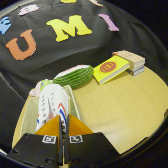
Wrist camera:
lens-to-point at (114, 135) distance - 8.9 inches
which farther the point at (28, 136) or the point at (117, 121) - the point at (117, 121)
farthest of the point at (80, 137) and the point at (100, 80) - the point at (100, 80)
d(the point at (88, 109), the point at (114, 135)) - 8.0 inches
